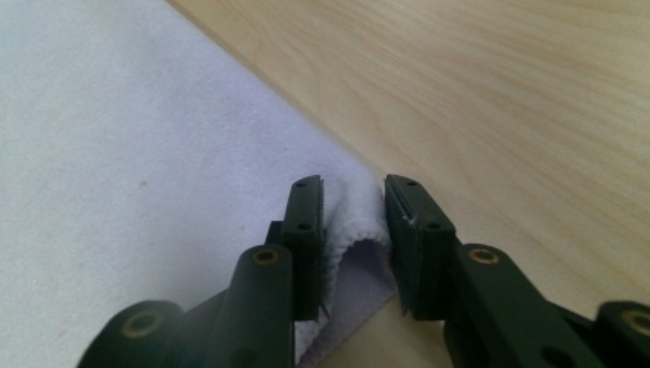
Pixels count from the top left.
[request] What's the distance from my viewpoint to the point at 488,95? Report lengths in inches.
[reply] 5.7 inches
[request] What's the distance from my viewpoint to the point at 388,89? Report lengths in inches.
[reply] 6.2 inches
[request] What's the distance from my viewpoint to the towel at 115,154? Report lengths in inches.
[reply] 6.5 inches
